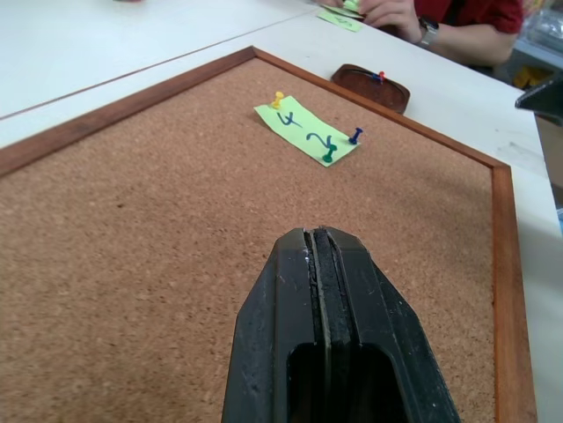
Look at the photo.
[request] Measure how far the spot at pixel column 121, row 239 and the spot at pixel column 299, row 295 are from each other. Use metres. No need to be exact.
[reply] The distance is about 0.13m.
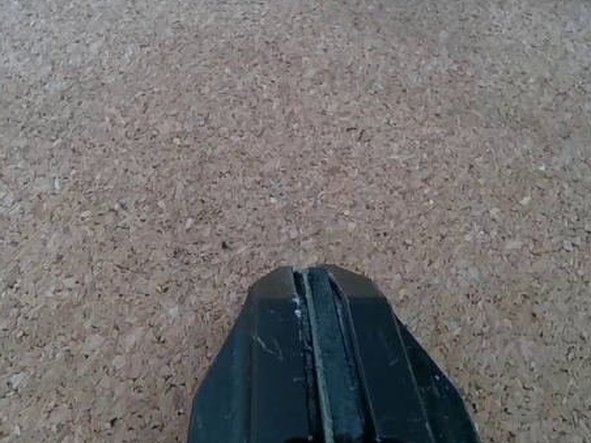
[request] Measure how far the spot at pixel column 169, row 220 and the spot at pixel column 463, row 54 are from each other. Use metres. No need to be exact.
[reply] The distance is about 0.10m.
